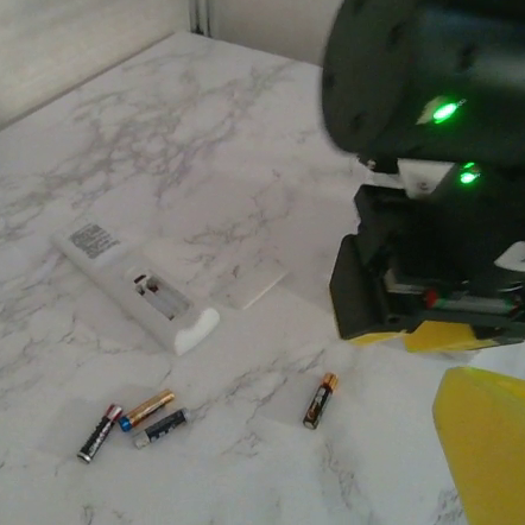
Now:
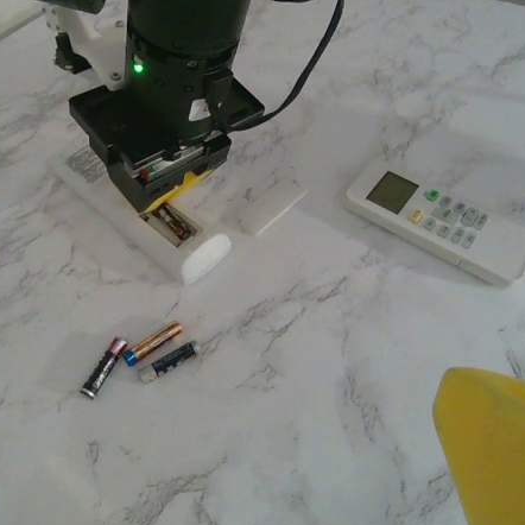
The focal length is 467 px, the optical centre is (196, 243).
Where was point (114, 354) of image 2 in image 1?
[110, 420]
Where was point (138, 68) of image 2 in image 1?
moved
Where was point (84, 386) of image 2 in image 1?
[81, 450]
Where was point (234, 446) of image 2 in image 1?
[220, 510]
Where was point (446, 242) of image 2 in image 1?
hidden
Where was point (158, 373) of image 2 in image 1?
[151, 439]
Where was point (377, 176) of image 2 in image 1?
hidden
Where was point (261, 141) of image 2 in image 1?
[248, 223]
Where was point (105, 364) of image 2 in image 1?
[101, 429]
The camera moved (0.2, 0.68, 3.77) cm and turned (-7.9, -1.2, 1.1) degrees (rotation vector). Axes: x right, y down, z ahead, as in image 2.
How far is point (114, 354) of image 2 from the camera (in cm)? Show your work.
Same point in image 1: (110, 420)
Lens distortion: small
Corrected for the turn = (110, 420) rotated by (7.9, 1.2, -1.1) degrees = (126, 351)
Disparity in x = 126 - 114 = 12 px
Pixels from centre = 126 - 196 = -70 px
Depth = (focal length × move right - pixels from centre × move ahead) / disparity = (467 × 0.2 - (-70) × 3.77) / 12 = (93.4 - (-263.9)) / 12 = 357.3 / 12 = 29.8 cm
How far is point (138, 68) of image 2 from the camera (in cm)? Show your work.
Same point in image 1: it moved, so can't triangulate
Depth ≈ 23.4 cm
